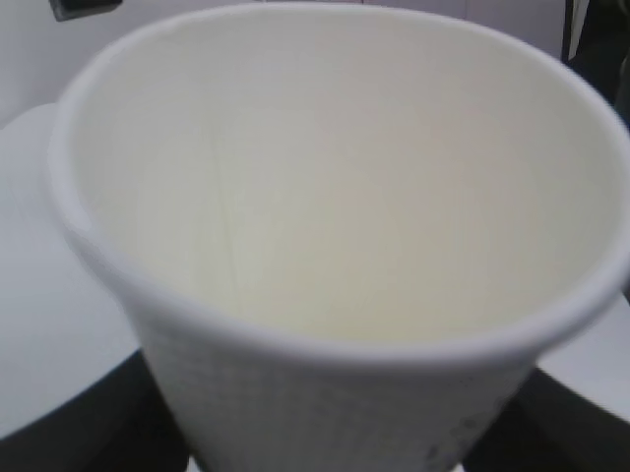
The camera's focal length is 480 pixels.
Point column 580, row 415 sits 71 mm from the camera.
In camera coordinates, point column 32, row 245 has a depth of 395 mm.
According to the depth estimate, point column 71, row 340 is 311 mm from the camera.
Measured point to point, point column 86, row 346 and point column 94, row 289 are 54 mm apart.
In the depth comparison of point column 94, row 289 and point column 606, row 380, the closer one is point column 606, row 380.
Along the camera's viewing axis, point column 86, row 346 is 306 mm out.
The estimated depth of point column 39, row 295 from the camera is 345 mm.
